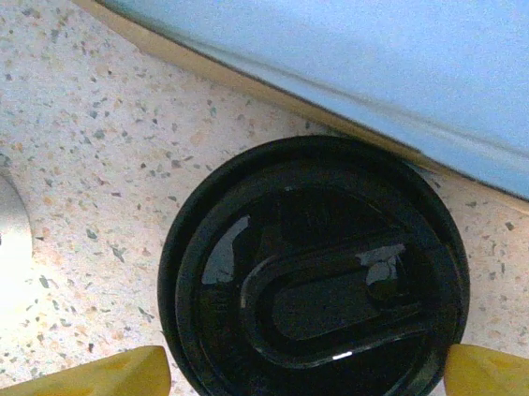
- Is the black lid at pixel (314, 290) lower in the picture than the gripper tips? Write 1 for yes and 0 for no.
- 0
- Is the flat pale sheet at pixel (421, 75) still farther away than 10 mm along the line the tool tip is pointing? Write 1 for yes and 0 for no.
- 1
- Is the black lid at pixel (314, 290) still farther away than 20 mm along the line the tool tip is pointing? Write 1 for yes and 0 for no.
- 0
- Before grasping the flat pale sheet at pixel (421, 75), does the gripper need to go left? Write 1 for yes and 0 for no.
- 0
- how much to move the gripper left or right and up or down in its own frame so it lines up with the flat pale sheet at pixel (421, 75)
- right by 27 mm, then up by 67 mm
